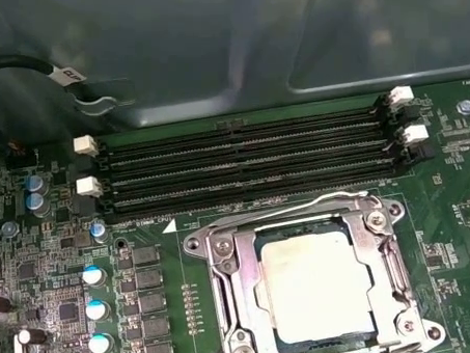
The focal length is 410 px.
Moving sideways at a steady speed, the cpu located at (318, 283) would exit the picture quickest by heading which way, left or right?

right

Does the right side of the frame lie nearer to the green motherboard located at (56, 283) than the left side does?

no

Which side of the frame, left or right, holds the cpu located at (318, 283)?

right

